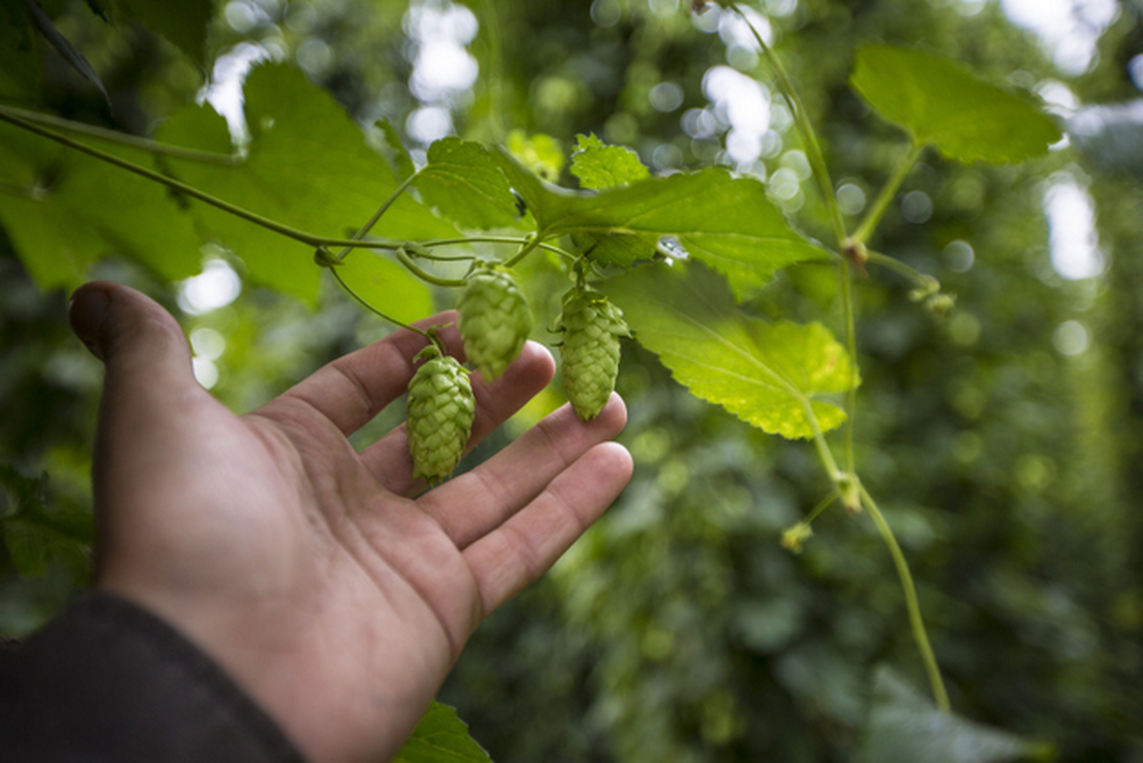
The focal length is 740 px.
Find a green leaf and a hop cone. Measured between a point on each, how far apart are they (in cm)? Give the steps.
Green leaf: pixel (679, 213), depth: about 19.8 cm
Hop cone: pixel (438, 415), depth: about 21.2 cm
Gap in the image plane: about 8.6 cm
Depth gap = 21.2 - 19.8 = 1.4 cm
Total distance = sqrt(gap in the image plane^2 + depth gap^2) = sqrt(8.6^2 + 1.4^2) = 8.7 cm
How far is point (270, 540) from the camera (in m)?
0.208
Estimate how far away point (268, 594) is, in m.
0.202
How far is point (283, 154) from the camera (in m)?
0.270
